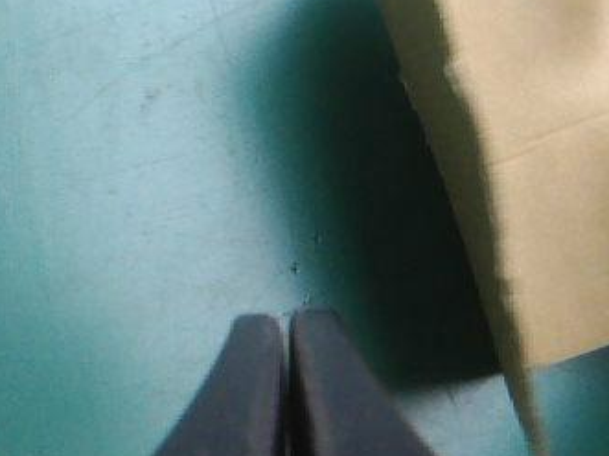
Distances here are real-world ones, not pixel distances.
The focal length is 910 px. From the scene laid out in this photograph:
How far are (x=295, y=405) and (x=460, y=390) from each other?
247mm

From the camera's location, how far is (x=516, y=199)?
1.110 ft

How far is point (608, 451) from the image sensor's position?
0.35m

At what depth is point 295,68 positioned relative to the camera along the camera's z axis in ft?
1.10

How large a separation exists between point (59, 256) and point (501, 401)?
0.17 m

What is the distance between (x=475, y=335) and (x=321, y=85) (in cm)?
10.8

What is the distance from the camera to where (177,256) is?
317 mm

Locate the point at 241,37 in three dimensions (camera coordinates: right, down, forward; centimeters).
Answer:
(-2.3, -7.1, 33.2)

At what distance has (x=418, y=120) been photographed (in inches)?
13.63

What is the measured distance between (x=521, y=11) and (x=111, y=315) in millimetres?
184

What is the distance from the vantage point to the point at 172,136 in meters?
0.32

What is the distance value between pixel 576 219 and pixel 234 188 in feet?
0.41

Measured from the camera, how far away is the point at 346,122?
0.34 m

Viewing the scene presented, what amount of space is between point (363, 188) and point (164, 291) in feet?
0.27

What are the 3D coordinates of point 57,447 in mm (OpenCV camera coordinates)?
(-79, 70, 300)

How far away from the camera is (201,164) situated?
322 mm

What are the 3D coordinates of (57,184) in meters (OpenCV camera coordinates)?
(-0.084, -0.015, 0.309)

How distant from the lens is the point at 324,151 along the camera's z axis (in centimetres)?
33.5
